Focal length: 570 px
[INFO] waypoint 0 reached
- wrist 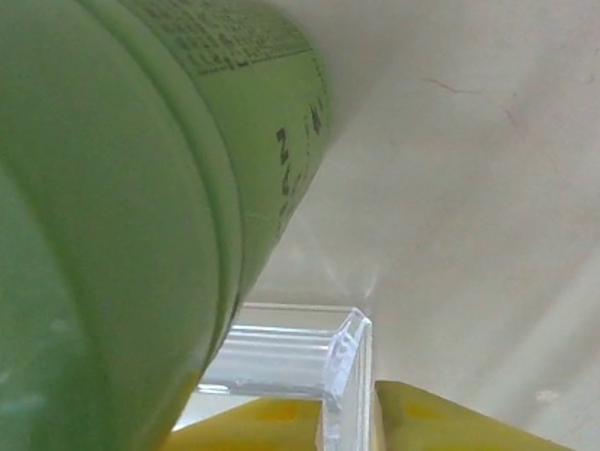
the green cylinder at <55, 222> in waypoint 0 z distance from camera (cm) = 4
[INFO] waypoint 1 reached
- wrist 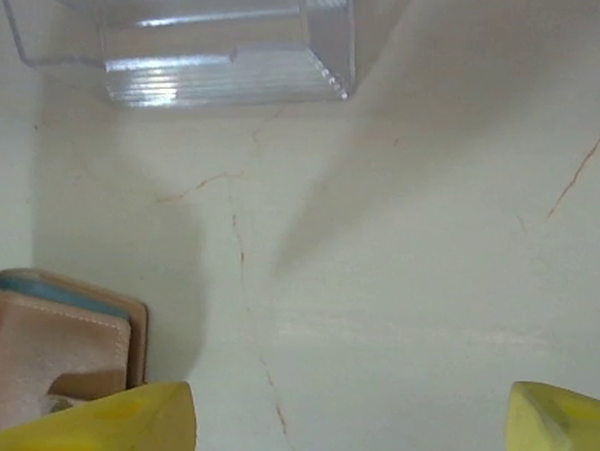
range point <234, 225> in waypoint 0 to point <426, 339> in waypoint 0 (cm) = 9
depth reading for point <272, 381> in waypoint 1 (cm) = 25
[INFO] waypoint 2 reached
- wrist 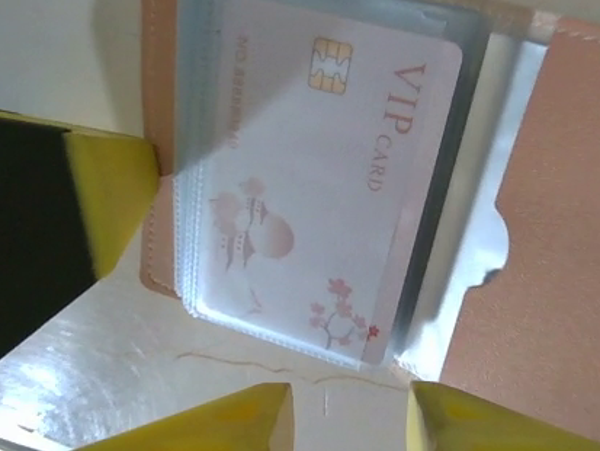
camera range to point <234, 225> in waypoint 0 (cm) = 6
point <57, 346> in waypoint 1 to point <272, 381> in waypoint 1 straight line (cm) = 10
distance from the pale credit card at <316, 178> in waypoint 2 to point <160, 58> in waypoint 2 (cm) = 6
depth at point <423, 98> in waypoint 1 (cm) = 20
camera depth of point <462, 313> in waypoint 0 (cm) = 14
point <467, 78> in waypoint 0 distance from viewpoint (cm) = 12
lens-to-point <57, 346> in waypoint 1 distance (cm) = 26
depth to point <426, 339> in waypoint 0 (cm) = 14
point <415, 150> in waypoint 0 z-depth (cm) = 13
